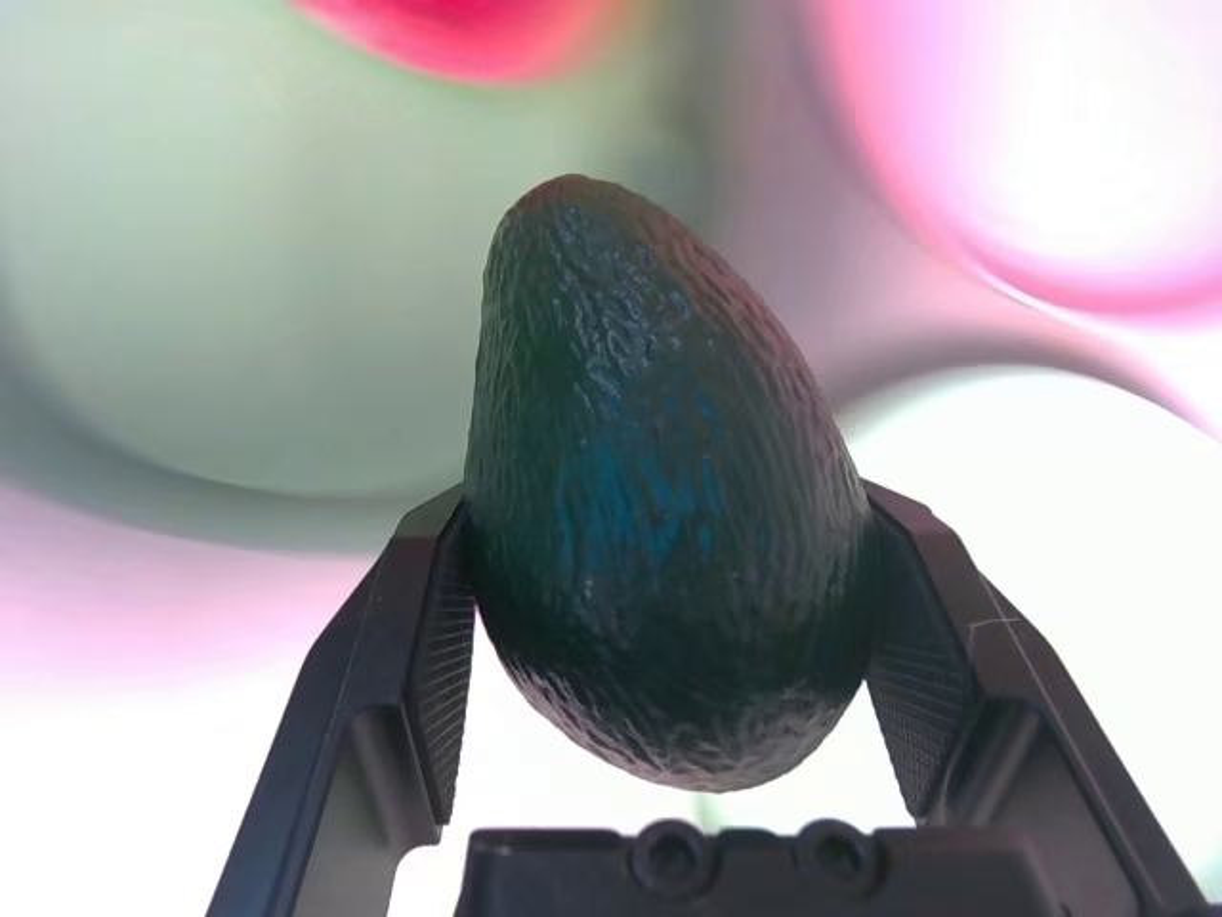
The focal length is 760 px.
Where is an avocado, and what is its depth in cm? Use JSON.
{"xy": [673, 543], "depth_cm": 9.3}
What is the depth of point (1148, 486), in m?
0.202
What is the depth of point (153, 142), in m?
0.198
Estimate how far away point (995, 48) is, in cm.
20.4
